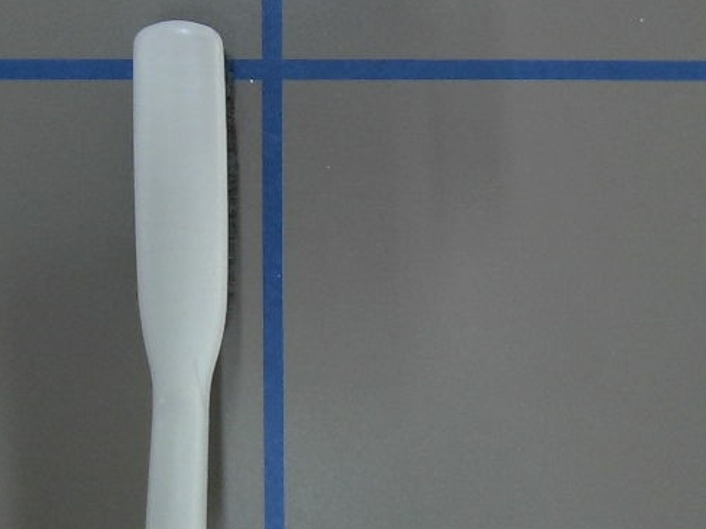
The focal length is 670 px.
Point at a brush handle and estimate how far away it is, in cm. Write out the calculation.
Pixel: (175, 525)
Edge pixels: (148, 498), (206, 500)
Span in the image = √((206 − 148)² + (500 − 498)²) = 58 px
Actual span ≈ 2.5 cm
Distance from the camera = focal length × actual span ÷ span in the image = 670 × 2.5 ÷ 58 = 28.9 cm
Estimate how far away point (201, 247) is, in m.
0.30
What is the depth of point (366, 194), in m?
0.34
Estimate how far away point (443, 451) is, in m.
0.34
